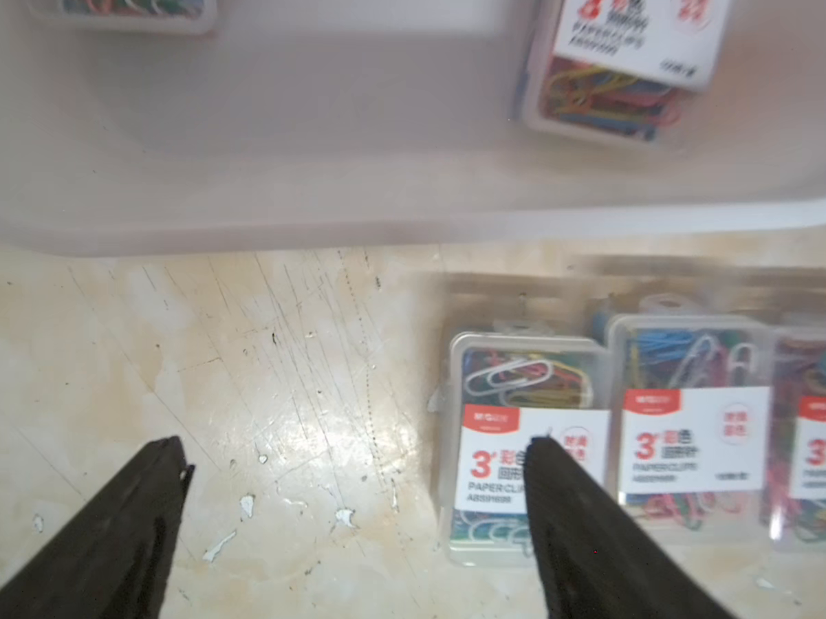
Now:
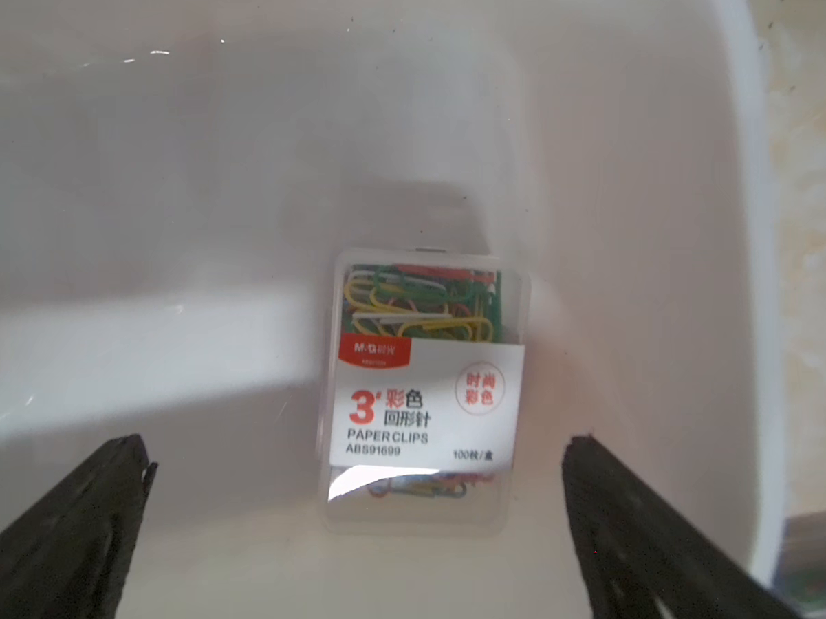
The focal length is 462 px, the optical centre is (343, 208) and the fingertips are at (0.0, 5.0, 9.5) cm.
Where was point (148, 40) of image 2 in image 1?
out of view
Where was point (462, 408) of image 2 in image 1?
[675, 22]
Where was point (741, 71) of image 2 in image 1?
out of view
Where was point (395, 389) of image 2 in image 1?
out of view
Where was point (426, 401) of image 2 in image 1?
[645, 8]
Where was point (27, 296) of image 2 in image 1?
out of view
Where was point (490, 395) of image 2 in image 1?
[699, 15]
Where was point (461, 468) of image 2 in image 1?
[665, 78]
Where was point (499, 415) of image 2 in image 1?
[705, 36]
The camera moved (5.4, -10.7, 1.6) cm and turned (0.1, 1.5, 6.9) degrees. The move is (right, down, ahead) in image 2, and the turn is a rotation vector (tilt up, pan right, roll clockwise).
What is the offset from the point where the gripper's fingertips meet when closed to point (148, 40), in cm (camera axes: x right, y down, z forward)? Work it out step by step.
In image 1: out of view, so can't triangulate
Estimated depth ≈ 11.9 cm
Right of the camera ≈ -5.0 cm
Down from the camera ≈ -4.1 cm
Offset = (right, down, depth) - fingertips = (-5.0, -4.1, 11.9) - (0.0, 5.0, 9.5) = (-5.0, -9.1, 2.4) cm
Between the fingers? no
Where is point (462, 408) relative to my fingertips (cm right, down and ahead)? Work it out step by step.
In image 1: (675, 22)
Lens distortion: small
With the camera's turn undone = (675, 22) rotated by (-0.1, -1.5, -6.9) degrees = (633, -11)
Disparity in y = -11 - 408 = -419 px
Pixels from centre = -11 - 208 = -219 px
Depth = (focal length · move down - pixels from centre · move ahead) / disparity = (462 · (-10.7) - (-219) · 1.6) / (-419) = (-4943.4 - (-350.4)) / (-419) = -4593 / (-419) = 11.0 cm
Right of the camera ≈ 2.8 cm
Down from the camera ≈ 4.5 cm
Offset = (right, down, depth) - fingertips = (2.8, 4.5, 11.0) - (0.0, 5.0, 9.5) = (2.8, -0.5, 1.5) cm
Between the fingers? no
